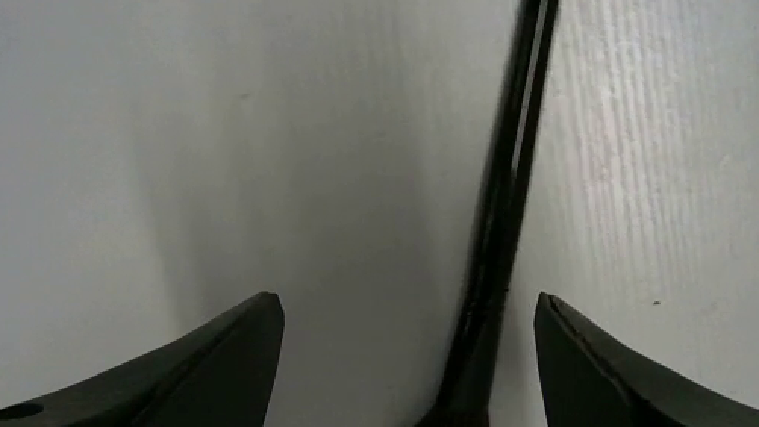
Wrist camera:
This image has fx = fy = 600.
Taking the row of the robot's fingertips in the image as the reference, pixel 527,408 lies below it.
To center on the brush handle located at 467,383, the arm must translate right.
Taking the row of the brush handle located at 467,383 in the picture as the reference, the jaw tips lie above it.
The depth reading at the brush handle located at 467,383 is 21 cm.
